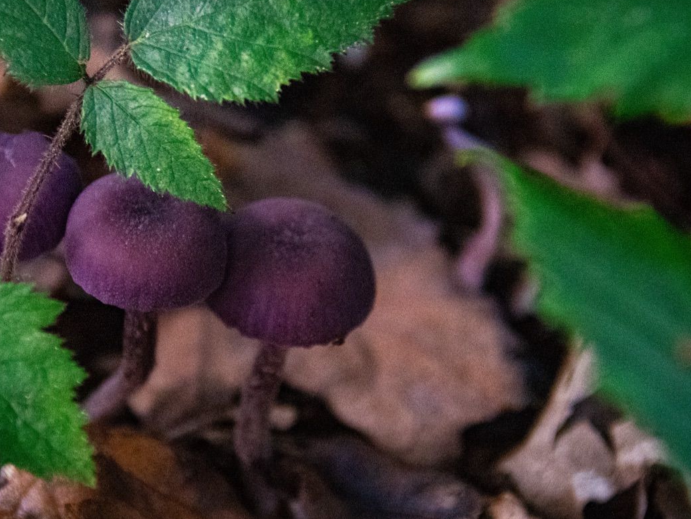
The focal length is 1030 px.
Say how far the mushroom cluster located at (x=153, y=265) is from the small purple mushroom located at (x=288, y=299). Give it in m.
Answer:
0.026 m.
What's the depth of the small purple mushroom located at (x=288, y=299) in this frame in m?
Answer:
0.182 m.
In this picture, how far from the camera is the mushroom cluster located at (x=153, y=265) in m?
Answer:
0.171 m.
